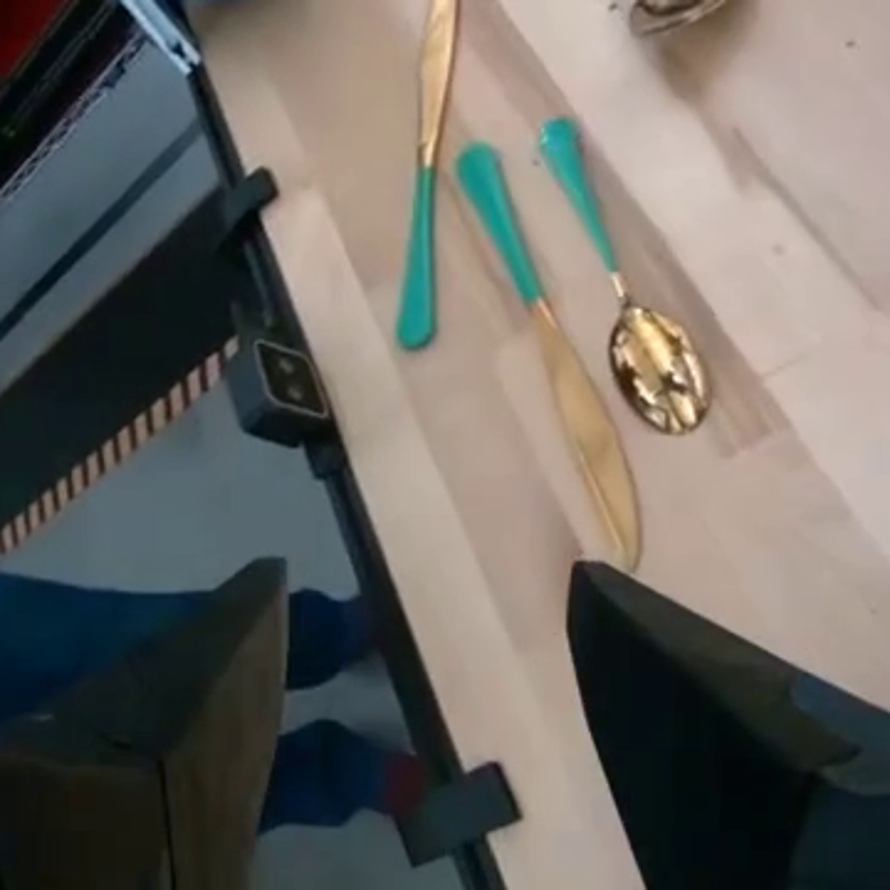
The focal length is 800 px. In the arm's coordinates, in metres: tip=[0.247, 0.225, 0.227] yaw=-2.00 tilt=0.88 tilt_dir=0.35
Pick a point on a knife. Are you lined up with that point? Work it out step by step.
Knife: pixel (416, 312)
Spot straight below the gripper: (815, 611)
Error right in the image ≈ -0.165 m
Error up in the image ≈ 0.154 m
Image right, in the arm's axes = (cos(yaw), sin(yaw)) = (cos(-2.00), sin(-2.00)) = (-0.416, -0.909)
Image up, in the arm's axes = (-sin(yaw), cos(yaw)) = (0.909, -0.416)
Move = error right × image right + error up × image up = -0.165 × (-0.416, -0.909) + 0.154 × (0.909, -0.416) = (0.209, 0.086) m
Goal = tip + move = (0.247, 0.225) + (0.209, 0.086) = (0.456, 0.311) m
Distance to move = √(0.209² + 0.086²) = 0.226 m
Lined up (within 0.02 m)? 0.226 ≥ 0.02, so no
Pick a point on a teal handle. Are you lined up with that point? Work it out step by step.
Teal handle: pixel (483, 176)
Spot straight below the gripper: (815, 611)
Error right in the image ≈ -0.126 m
Error up in the image ≈ 0.220 m
Image right, in the arm's axes = (cos(yaw), sin(yaw)) = (cos(-2.00), sin(-2.00)) = (-0.416, -0.909)
Image up, in the arm's axes = (-sin(yaw), cos(yaw)) = (0.909, -0.416)
Move = error right × image right + error up × image up = -0.126 × (-0.416, -0.909) + 0.220 × (0.909, -0.416) = (0.252, 0.023) m
Goal = tip + move = (0.247, 0.225) + (0.252, 0.023) = (0.499, 0.248) m
Distance to move = √(0.252² + 0.023²) = 0.253 m
Lined up (within 0.02 m)? 0.253 ≥ 0.02, so no
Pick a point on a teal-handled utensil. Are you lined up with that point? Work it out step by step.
Teal-handled utensil: pixel (658, 369)
Spot straight below the gripper: (815, 611)
Error right in the image ≈ -0.047 m
Error up in the image ≈ 0.100 m
Image right, in the arm's axes = (cos(yaw), sin(yaw)) = (cos(-2.00), sin(-2.00)) = (-0.416, -0.909)
Image up, in the arm's axes = (-sin(yaw), cos(yaw)) = (0.909, -0.416)
Move = error right × image right + error up × image up = -0.047 × (-0.416, -0.909) + 0.100 × (0.909, -0.416) = (0.110, 0.001) m
Goal = tip + move = (0.247, 0.225) + (0.110, 0.001) = (0.357, 0.226) m
Distance to move = √(0.110² + 0.001²) = 0.110 m
Lined up (within 0.02 m)? 0.110 ≥ 0.02, so no
